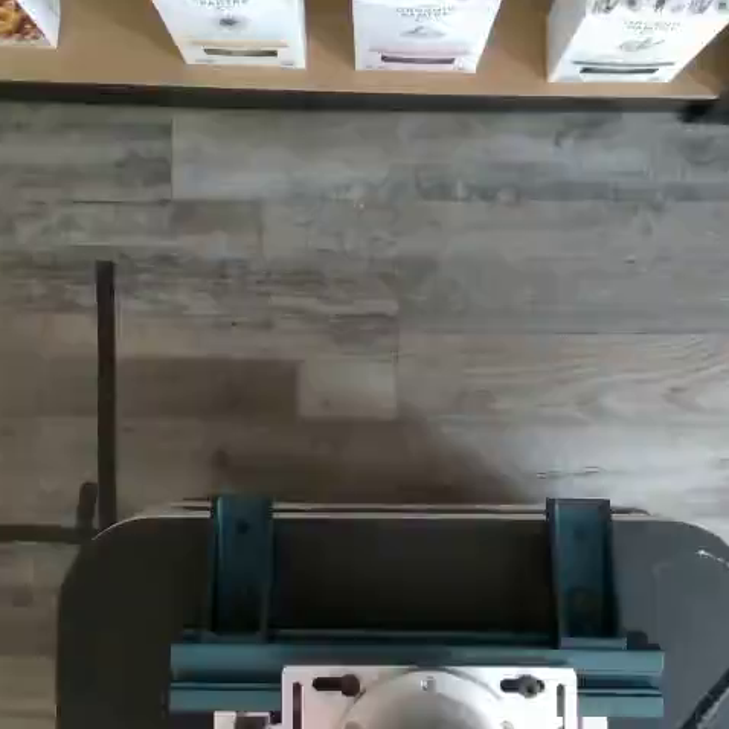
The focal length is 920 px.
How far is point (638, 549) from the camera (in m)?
0.633
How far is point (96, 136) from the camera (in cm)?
100.0
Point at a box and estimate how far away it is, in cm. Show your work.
Position in the image: (606, 38)
Opposite edges: (548, 39), (711, 39)
Span in pixels = 711 − 548 = 163 px
Physical span ≈ 15.2 cm
Depth = focal length × physical span / span in pixels = 920 × 15.2 / 163 = 85.8 cm
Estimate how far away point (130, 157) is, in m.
1.000
